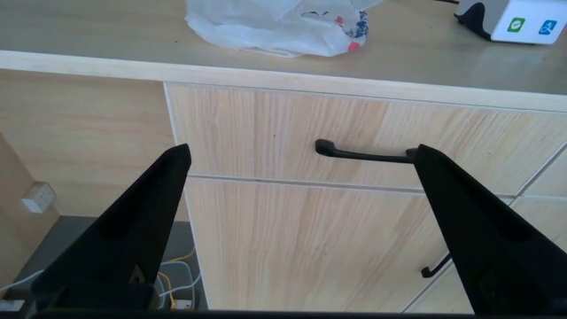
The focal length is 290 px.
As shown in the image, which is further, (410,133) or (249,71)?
(410,133)

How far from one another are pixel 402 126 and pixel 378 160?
0.045m

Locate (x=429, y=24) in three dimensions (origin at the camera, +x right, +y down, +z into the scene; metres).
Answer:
(0.218, -0.210, 0.430)

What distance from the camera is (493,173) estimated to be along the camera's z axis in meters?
0.353

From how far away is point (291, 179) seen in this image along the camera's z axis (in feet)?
1.173

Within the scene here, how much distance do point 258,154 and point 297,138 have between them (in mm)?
49

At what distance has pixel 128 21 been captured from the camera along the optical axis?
0.332 meters

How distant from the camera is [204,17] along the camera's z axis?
11.65 inches

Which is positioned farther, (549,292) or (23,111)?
(23,111)

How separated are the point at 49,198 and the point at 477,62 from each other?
136.8cm

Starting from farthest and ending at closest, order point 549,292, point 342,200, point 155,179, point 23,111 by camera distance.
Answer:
point 23,111 → point 342,200 → point 155,179 → point 549,292

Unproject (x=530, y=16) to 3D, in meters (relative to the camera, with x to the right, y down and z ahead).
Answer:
(0.320, -0.193, 0.373)

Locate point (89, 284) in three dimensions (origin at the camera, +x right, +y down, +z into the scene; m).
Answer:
(-0.041, 0.026, 0.062)

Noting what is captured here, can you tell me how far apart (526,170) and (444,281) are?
30.3cm

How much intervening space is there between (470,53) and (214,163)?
33.7cm

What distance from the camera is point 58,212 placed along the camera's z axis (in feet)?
3.931

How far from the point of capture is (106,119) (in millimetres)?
879

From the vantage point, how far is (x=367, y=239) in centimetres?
45.7

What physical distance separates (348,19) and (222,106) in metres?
0.164

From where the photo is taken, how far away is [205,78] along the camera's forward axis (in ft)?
0.868

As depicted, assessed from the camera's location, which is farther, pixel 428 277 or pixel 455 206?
pixel 428 277

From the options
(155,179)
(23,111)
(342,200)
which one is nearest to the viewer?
(155,179)

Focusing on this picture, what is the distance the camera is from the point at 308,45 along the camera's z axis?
275 mm
